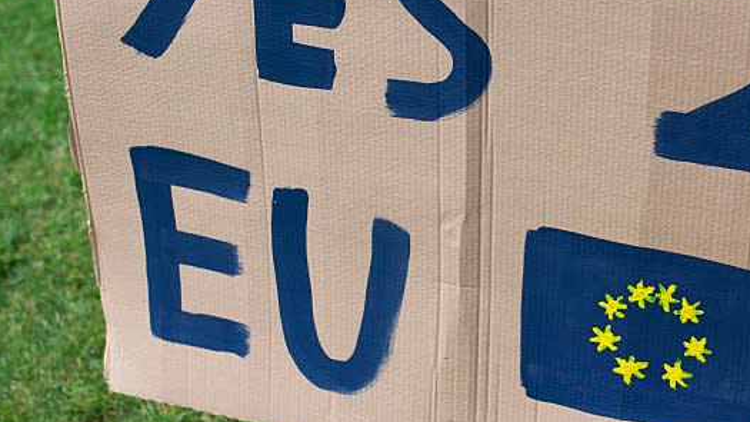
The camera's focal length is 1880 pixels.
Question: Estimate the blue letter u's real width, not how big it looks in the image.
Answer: 0.13 meters

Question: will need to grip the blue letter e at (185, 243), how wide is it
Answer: 0.09 meters

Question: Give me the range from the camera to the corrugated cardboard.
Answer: 1.67 meters

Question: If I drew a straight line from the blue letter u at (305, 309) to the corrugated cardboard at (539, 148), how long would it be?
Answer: 0.31 meters

